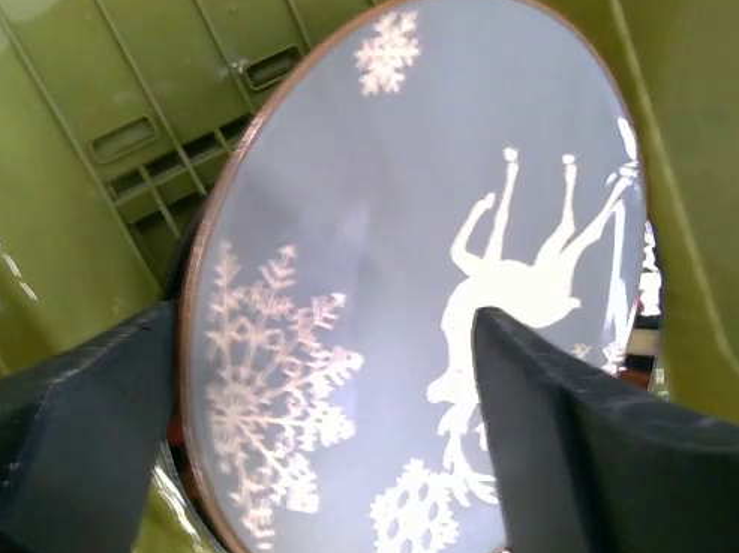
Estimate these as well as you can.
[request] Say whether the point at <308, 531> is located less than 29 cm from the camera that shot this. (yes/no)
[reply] Yes.
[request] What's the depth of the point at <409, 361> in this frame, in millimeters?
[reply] 172 mm.
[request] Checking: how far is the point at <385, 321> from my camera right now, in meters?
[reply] 0.166 m.
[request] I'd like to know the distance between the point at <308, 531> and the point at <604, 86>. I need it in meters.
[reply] 0.164 m.
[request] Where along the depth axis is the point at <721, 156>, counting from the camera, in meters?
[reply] 0.214 m.
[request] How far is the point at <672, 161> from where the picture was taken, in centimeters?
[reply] 23.1 cm.
